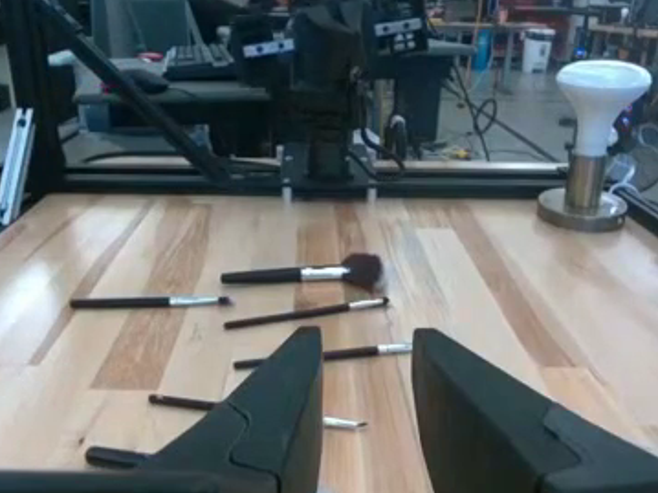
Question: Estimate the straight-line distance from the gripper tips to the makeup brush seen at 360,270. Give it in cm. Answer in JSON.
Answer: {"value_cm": 43.2}

